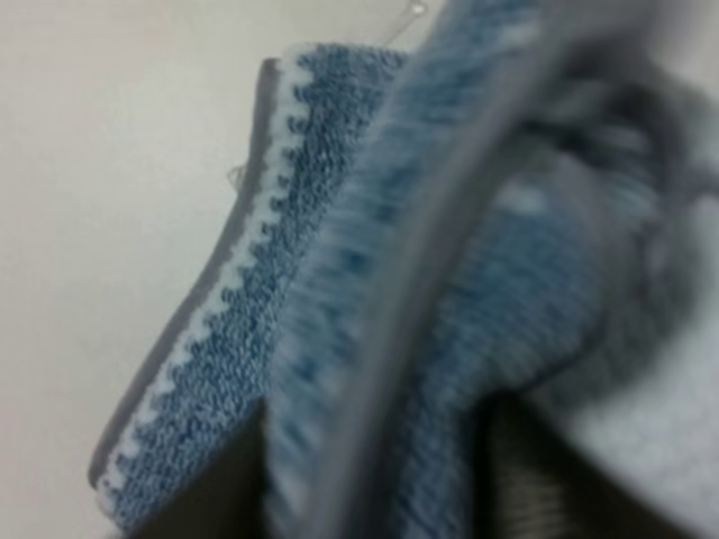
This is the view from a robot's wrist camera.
the grey hem @ x=197, y=304 depth from viewpoint - 18.5 cm
true distance the grey hem @ x=197, y=304 to the surface at x=282, y=44 - 8.8 cm
the surface at x=99, y=152 observed depth - 21.9 cm
Euclidean distance the surface at x=246, y=449 to the surface at x=119, y=173 - 14.7 cm
real distance the surface at x=234, y=73 to the surface at x=99, y=152 - 5.0 cm
camera range gap the surface at x=119, y=173 over the surface at x=118, y=501 - 4.4 cm
the surface at x=192, y=370 camera distance - 17.6 cm
